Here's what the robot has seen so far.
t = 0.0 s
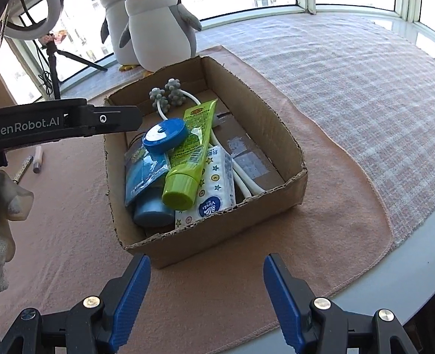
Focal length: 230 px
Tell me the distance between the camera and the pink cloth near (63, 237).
0.252 metres, roughly.
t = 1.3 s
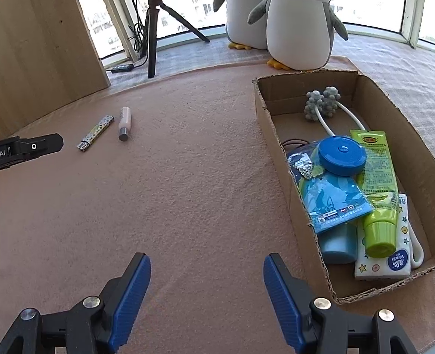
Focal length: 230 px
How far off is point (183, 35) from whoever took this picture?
Roughly 0.537 metres from the viewpoint.
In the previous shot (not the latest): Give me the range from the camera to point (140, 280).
Roughly 0.092 metres from the viewpoint.
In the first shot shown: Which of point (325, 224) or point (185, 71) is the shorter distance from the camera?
It looks like point (325, 224) is nearer.
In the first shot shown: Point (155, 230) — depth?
Around 0.228 metres.
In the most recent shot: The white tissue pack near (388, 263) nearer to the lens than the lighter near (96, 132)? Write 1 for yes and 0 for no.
1
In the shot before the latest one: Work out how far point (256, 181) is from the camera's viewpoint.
The depth is 0.241 metres.
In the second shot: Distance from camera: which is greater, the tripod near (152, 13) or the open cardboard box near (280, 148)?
The tripod, I'd say.
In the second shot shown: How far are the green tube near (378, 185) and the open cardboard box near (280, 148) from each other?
Around 0.100 metres, point to point.
